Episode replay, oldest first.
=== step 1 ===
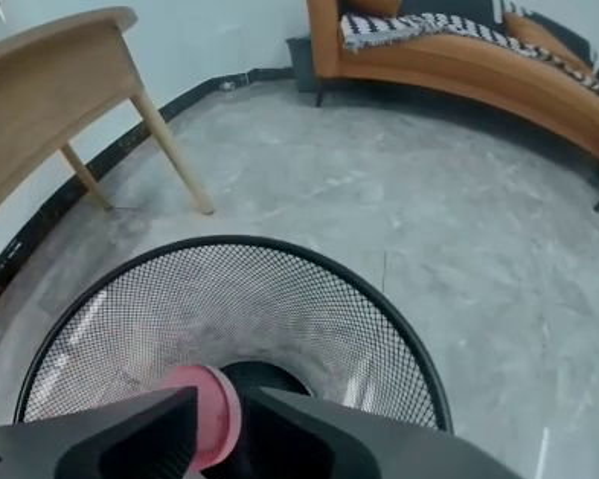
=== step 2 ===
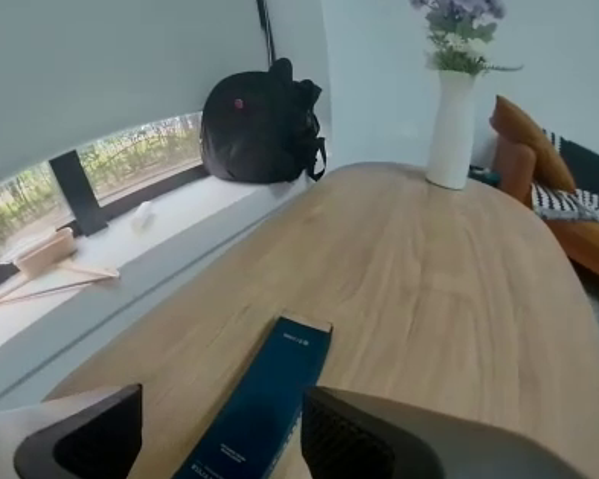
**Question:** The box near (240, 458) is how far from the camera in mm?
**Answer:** 97

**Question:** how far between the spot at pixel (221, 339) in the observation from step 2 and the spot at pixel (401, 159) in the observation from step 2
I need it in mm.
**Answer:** 2028

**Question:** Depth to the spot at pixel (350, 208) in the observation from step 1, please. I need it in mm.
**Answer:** 579

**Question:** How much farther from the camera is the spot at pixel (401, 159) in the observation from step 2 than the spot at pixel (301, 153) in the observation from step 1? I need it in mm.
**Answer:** 1100

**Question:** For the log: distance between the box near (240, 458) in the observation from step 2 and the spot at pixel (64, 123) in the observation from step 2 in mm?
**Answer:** 715

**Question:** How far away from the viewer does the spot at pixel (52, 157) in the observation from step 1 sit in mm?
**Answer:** 529

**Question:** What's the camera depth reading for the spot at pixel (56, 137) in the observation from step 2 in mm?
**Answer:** 338

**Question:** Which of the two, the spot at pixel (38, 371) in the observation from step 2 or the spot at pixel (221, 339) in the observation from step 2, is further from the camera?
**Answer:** spot at pixel (38, 371) in the observation from step 2

